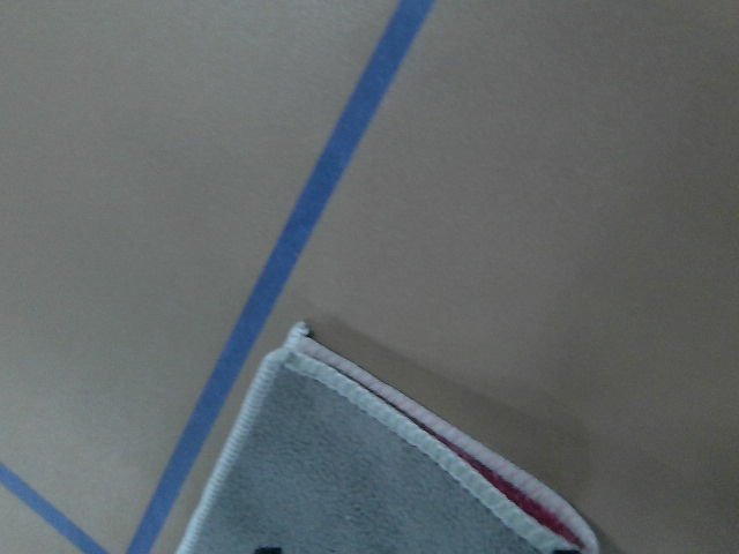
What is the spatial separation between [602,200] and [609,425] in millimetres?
69

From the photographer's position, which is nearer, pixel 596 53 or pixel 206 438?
pixel 596 53

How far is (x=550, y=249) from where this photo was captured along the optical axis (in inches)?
6.40

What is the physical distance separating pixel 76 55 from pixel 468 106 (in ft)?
0.500

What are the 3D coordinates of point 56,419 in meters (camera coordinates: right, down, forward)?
(-0.138, 0.064, 0.237)

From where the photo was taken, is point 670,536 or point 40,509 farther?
point 40,509

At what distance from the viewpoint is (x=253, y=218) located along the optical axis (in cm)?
19.2

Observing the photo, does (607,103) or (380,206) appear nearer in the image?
(607,103)

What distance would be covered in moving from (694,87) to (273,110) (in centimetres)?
12.7

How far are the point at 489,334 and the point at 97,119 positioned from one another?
168 millimetres

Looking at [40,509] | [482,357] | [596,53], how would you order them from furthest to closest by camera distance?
[40,509], [482,357], [596,53]

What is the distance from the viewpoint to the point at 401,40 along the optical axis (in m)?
0.167

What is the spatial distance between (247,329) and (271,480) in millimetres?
57

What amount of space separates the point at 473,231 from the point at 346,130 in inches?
2.09

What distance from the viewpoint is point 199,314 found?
8.06 inches

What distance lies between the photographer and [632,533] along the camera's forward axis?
6.57 inches

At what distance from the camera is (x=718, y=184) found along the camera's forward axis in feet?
0.480

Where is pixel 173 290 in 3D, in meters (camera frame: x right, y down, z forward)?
(-0.075, 0.005, 0.207)

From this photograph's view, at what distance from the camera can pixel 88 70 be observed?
0.672ft

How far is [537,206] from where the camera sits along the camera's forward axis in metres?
0.162

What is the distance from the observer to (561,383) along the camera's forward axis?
167 millimetres

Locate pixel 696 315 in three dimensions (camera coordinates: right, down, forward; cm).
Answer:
(9.4, 1.1, 15.3)

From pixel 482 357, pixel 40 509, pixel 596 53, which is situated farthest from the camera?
pixel 40 509
